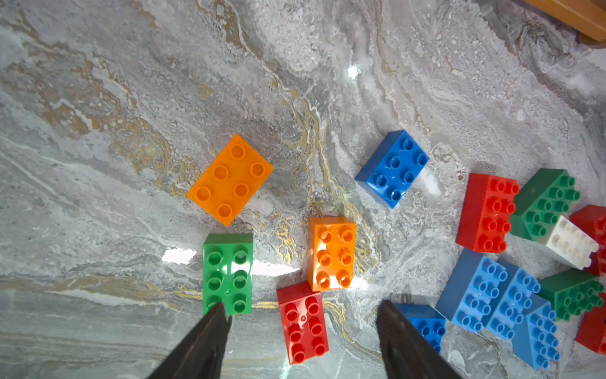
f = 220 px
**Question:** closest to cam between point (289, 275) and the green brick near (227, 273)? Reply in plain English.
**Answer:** In the comparison between point (289, 275) and the green brick near (227, 273), the closer to the camera is the green brick near (227, 273).

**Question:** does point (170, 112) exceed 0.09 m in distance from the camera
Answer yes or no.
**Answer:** yes

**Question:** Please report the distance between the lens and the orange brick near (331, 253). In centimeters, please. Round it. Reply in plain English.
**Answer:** In camera coordinates, the orange brick near (331, 253) has a depth of 16 cm.

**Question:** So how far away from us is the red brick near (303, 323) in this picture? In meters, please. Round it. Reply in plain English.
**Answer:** The red brick near (303, 323) has a depth from the camera of 0.17 m.

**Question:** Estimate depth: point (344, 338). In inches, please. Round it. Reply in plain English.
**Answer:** From the lens, point (344, 338) is about 8 in away.

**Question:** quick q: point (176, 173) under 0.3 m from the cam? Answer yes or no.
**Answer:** yes

